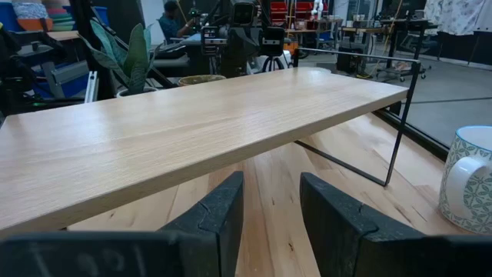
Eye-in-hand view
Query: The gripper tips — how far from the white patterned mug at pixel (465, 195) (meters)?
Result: 0.303 m
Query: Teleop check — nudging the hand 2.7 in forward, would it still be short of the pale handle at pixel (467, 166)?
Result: yep
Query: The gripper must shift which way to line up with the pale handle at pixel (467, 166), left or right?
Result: right
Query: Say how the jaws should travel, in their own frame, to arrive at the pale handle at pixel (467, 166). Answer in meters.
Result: right 0.239 m, down 0.071 m, forward 0.157 m
